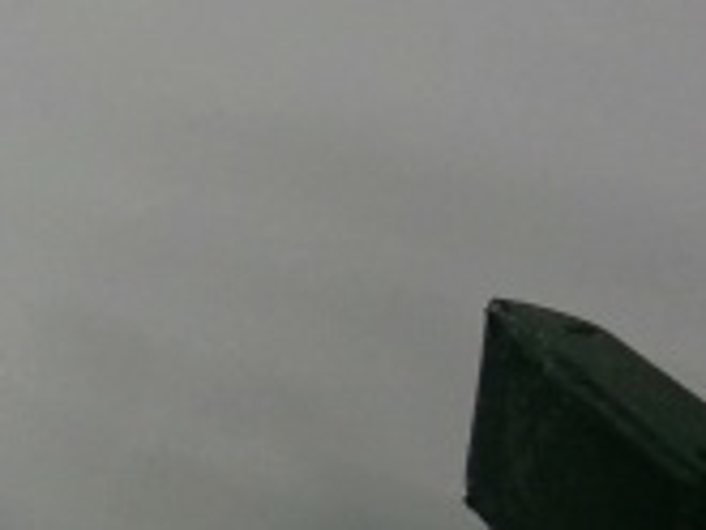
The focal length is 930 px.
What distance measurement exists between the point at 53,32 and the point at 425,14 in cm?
7.1

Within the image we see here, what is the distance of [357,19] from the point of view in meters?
0.18

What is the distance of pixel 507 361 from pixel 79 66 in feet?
0.36

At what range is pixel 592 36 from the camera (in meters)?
0.19

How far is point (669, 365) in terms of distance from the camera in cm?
14.5

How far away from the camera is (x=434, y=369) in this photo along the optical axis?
140mm

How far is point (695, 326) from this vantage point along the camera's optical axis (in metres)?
0.15

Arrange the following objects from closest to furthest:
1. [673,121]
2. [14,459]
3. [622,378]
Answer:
1. [622,378]
2. [14,459]
3. [673,121]

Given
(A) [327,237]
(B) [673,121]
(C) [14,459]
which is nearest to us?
(C) [14,459]

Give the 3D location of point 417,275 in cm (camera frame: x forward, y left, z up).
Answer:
(15.0, -0.9, -0.2)

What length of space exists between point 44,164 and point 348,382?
0.07 metres

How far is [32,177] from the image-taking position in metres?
0.15

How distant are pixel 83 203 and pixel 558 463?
93 mm

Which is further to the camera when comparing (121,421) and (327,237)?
(327,237)

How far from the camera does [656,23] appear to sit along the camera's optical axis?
0.19m

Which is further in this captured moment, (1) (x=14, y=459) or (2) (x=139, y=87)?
(2) (x=139, y=87)

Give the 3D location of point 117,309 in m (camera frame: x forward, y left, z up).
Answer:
(0.139, 0.036, -0.007)

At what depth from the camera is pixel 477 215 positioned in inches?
6.22

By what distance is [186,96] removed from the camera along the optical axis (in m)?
0.17

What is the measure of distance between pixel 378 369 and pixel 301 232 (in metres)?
0.03

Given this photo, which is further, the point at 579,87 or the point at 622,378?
the point at 579,87

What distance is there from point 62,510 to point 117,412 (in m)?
0.02

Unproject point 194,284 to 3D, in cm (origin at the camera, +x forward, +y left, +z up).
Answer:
(14.3, 2.5, -0.3)
